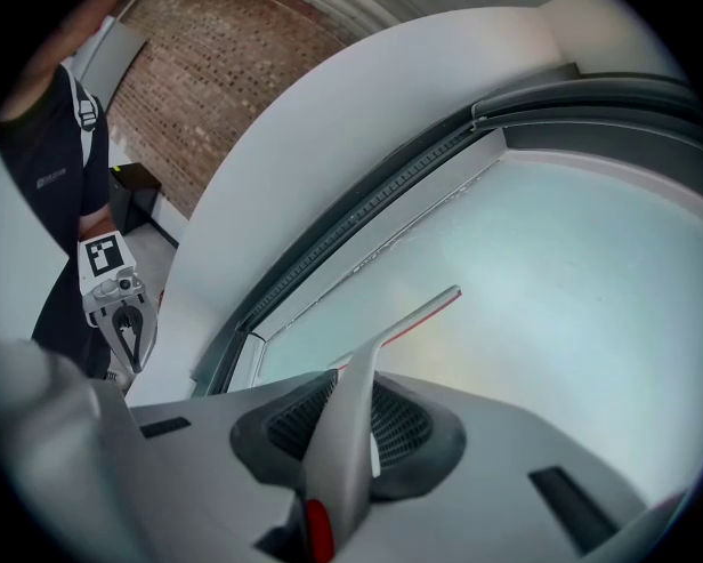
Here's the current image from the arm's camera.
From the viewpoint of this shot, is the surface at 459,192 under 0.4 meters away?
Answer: yes
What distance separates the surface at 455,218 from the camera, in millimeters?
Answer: around 234 millimeters
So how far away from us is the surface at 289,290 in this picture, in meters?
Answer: around 0.371 meters
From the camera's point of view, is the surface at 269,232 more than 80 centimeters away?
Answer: no
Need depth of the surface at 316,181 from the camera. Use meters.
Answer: around 0.336 meters
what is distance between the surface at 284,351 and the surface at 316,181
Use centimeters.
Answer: around 37.2 centimeters
